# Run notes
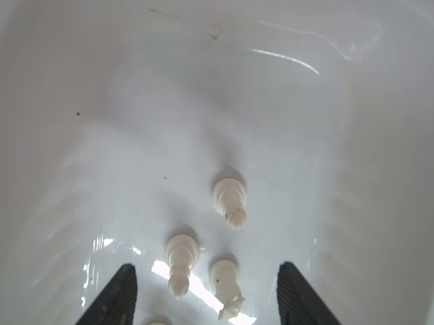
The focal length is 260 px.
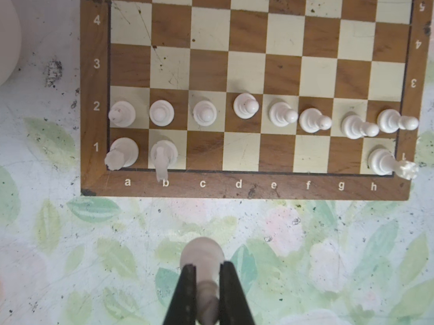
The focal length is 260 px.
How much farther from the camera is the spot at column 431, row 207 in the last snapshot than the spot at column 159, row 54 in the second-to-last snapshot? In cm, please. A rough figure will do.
10

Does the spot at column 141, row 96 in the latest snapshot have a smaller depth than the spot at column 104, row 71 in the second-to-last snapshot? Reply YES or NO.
NO

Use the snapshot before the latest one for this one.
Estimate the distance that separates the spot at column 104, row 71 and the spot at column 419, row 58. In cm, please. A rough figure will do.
13

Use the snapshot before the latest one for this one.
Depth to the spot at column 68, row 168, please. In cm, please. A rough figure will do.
13

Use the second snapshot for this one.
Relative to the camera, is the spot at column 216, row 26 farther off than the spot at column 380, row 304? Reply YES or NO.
NO

